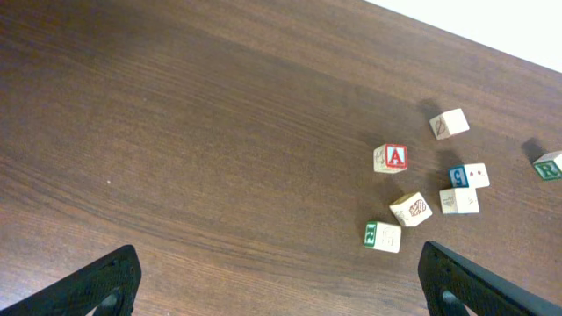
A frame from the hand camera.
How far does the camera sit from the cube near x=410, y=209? 34.1cm
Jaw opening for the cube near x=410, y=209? 4.0cm
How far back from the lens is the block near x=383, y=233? 32.8cm
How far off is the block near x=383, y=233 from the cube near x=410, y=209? 4.7cm
